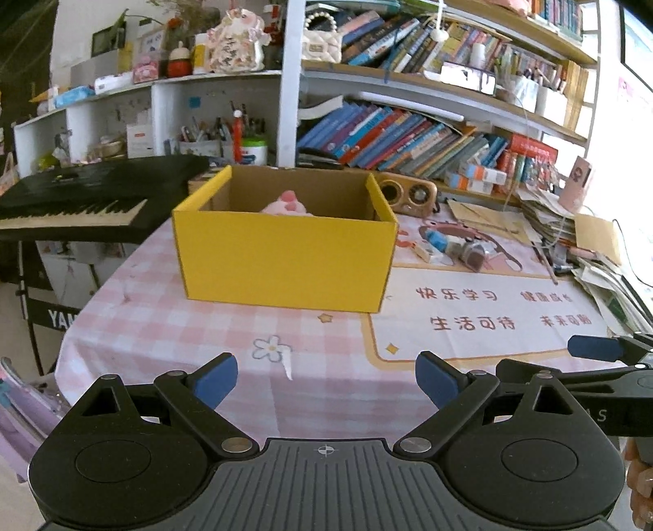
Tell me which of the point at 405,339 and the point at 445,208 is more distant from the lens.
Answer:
the point at 445,208
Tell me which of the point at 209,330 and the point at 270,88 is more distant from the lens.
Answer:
the point at 270,88
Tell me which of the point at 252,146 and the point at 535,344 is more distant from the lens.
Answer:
the point at 252,146
